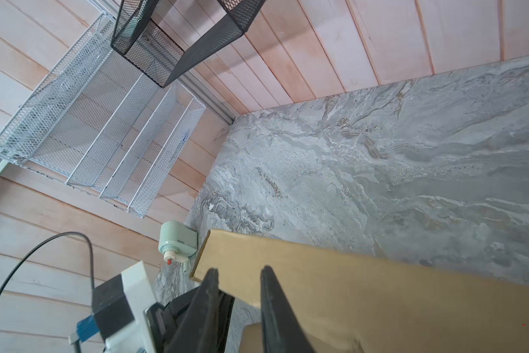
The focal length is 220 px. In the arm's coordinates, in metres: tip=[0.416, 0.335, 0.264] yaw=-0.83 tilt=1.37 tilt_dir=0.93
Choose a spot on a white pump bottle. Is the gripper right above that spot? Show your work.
White pump bottle: at (174, 240)
Where the gripper would land: (312, 311)
Error right in the image: about -0.353 m
Error up in the image: about 0.209 m
Image right, in the arm's axes = (cos(yaw), sin(yaw)) = (cos(-0.83), sin(-0.83)) = (0.675, -0.738)
Image up, in the arm's axes = (-sin(yaw), cos(yaw)) = (0.738, 0.675)
Move = error right * image right + error up * image up = -0.353 * (0.675, -0.738) + 0.209 * (0.738, 0.675) = (-0.084, 0.402) m
Target = tip + move = (0.416, 0.335) + (-0.084, 0.402) = (0.332, 0.737) m
Length of the move = sqrt((-0.084)^2 + 0.402^2) = 0.411 m
Lined up (within 0.02 m)? 0.411 >= 0.02, so no
